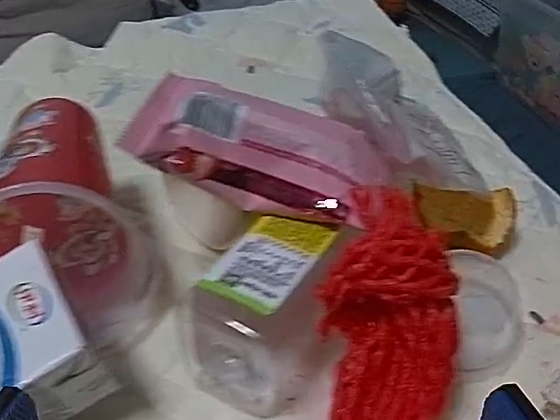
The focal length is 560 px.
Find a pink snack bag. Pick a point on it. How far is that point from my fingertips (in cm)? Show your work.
Where the fingertips would meet: at (253, 380), depth ≈ 13.1 cm
Pink snack bag: at (258, 153), depth ≈ 24.4 cm
Forward = object depth − fingertip depth = 24.4 − 13.1 = 11.3 cm
Right of the fingertips ≈ 0.2 cm
Down from the fingertips ≈ -7.1 cm
Distance = √(forward² + right² + down²) = √(11.3² + 0.2² + (-7.1)²) = 13.3 cm
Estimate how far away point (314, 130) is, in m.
0.245
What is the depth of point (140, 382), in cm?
24.7
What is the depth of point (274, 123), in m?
0.242
